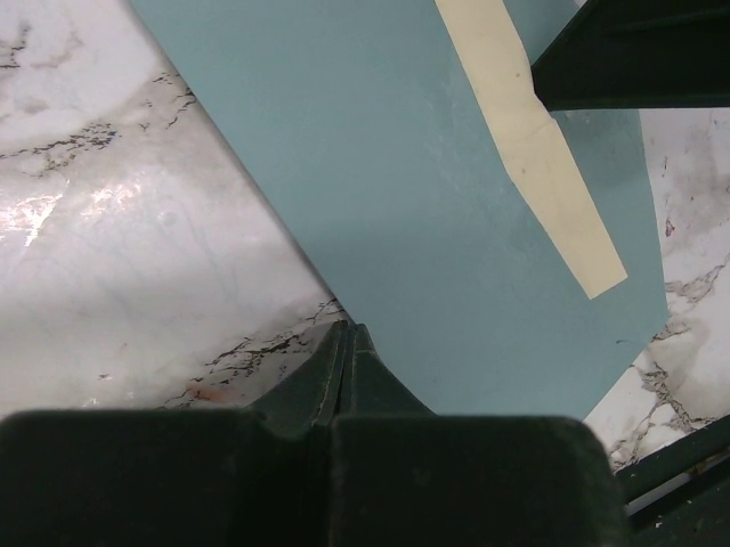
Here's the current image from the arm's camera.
Say the depth of pixel x=297, y=252.
6 inches.
When you look at this picture and think about how far things are from the camera, which would you say is nearer, pixel x=654, y=40 or pixel x=524, y=372?
Pixel x=654, y=40.
what depth is pixel x=679, y=373 at
9 inches.
What's the distance from my viewpoint to pixel x=389, y=97?
6 inches.
How far does the camera sit from pixel x=403, y=114?
6 inches.
Guess how far pixel x=313, y=111 is from the lens.
6 inches.
how far between pixel x=297, y=252 and pixel x=654, y=40
5 inches.
Determine the distance from pixel x=524, y=372 to pixel x=313, y=111.
5 inches.
